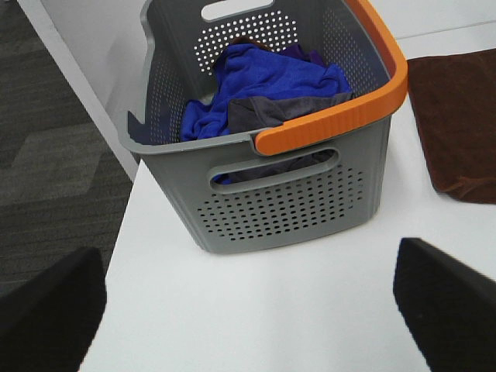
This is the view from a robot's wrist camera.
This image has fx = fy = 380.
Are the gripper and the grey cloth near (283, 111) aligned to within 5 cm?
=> no
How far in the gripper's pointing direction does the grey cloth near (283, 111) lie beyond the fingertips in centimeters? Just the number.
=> 42
